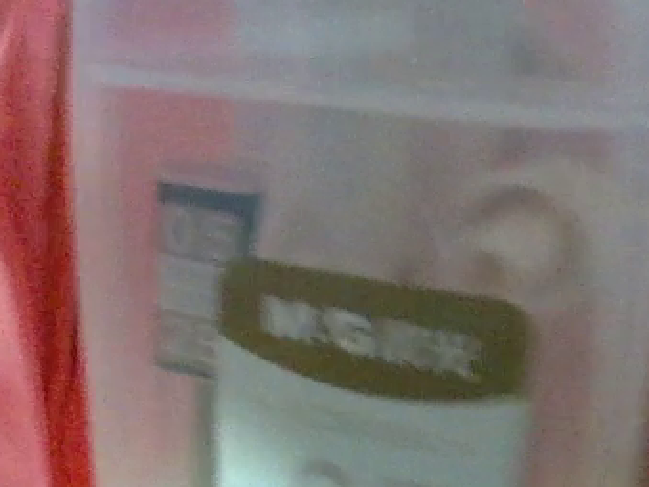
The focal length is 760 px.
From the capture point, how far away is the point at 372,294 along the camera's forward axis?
0.216 ft

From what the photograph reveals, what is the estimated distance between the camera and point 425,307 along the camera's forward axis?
65 mm

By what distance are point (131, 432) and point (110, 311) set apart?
1.2 cm

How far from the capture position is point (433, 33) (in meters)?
0.071

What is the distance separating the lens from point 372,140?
0.223ft

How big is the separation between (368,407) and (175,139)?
0.031 metres

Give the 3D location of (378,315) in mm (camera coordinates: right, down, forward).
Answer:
(5, 6, 66)

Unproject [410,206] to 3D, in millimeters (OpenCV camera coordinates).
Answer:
(8, -3, 69)

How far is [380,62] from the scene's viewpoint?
0.070m

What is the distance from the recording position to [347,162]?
0.224ft

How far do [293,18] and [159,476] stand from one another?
0.151 feet

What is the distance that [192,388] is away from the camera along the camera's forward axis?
72 millimetres

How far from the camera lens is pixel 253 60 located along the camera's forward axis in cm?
7.1
